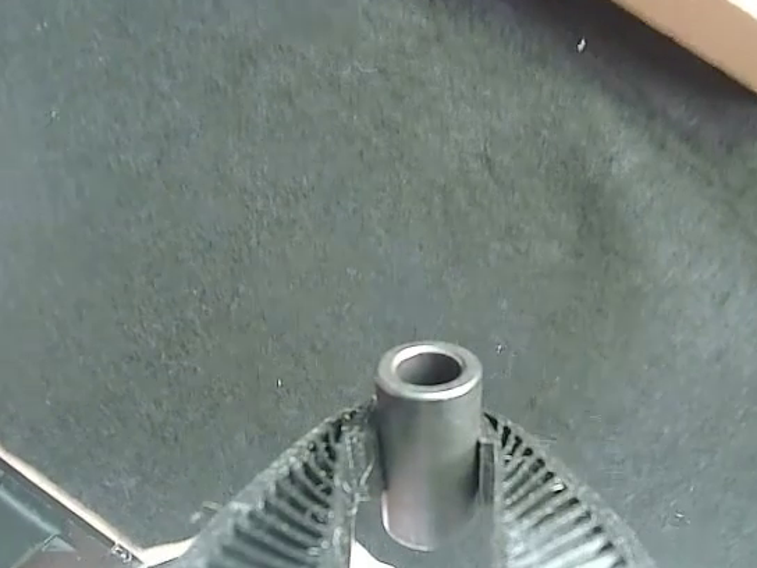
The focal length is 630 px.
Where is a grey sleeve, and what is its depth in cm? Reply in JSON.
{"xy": [427, 405], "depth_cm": 10.7}
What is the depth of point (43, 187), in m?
0.228
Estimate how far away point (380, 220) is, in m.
0.247
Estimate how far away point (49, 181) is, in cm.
22.8
